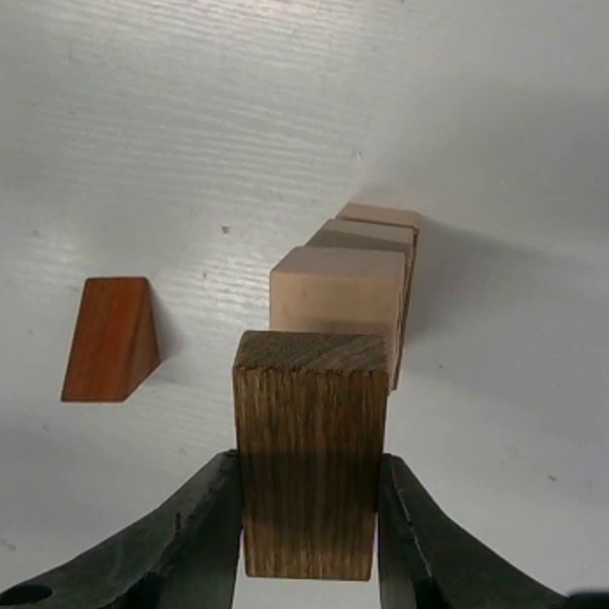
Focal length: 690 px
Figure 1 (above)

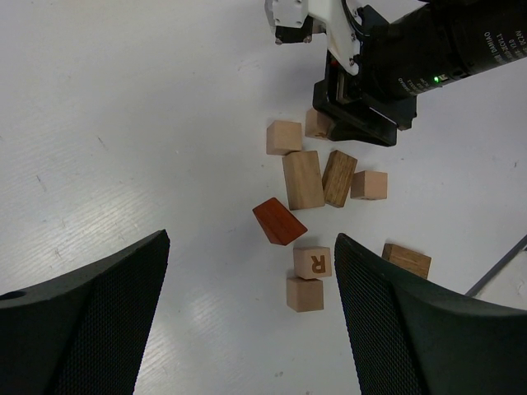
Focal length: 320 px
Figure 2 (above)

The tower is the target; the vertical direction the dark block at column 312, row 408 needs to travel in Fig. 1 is up.
